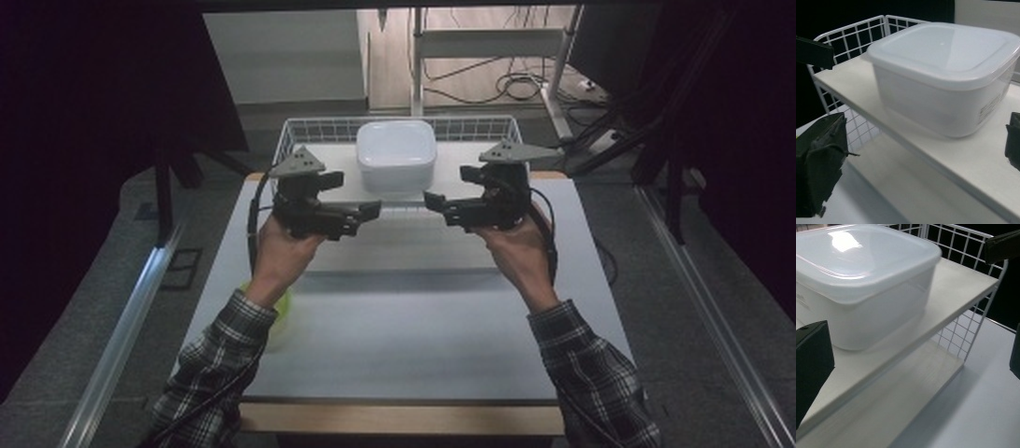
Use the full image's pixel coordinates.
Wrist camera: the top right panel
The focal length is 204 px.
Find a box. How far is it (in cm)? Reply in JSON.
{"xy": [945, 76], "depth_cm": 14.2}
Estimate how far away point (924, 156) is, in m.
0.175
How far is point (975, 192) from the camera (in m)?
0.145
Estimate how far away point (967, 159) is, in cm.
16.2
